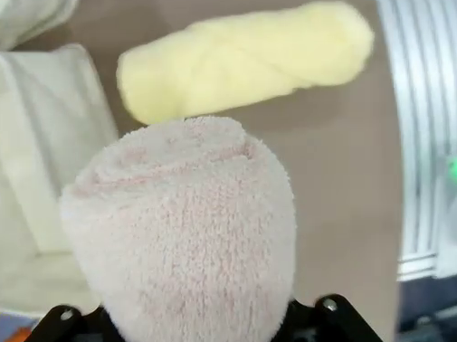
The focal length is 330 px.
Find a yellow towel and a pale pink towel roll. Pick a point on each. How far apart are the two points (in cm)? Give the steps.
Yellow towel: at (230, 61), depth ~ 25.9 cm
Pale pink towel roll: at (177, 215), depth ~ 8.3 cm
Gap in the image plane ~ 11.2 cm
Depth gap = 25.9 - 8.3 = 17.6 cm
Total distance = sqrt(gap in the image plane**2 + depth gap**2) = sqrt(11.2**2 + 17.6**2) = 20.9 cm
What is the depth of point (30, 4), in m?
0.264
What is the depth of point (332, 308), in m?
0.101
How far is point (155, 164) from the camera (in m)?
0.094
